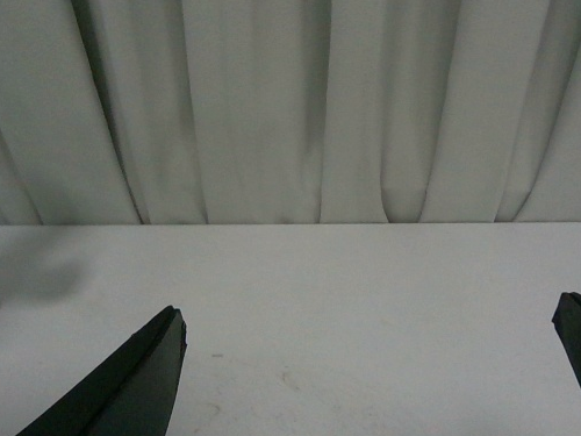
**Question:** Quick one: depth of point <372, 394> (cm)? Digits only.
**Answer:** 38.4

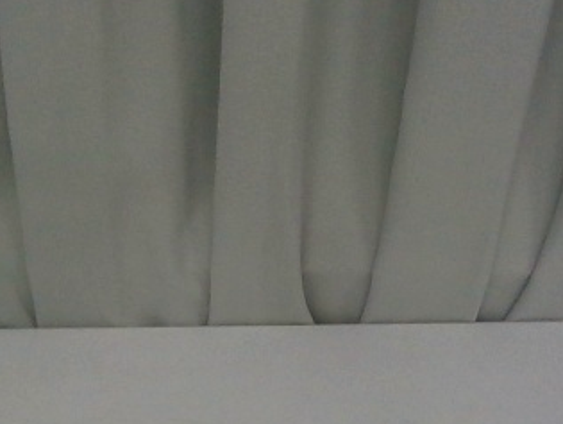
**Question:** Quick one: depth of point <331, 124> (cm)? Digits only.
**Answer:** 51.1

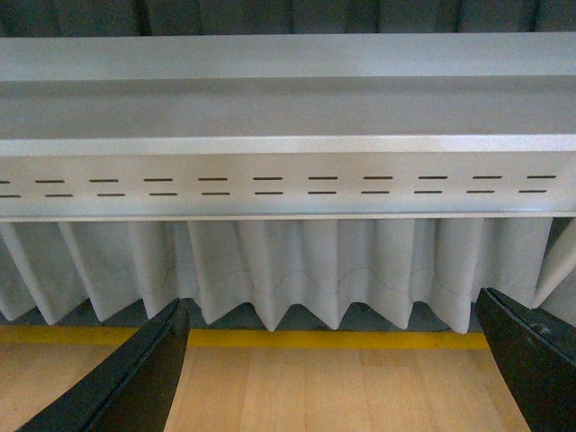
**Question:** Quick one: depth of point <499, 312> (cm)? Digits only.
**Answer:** 8.9

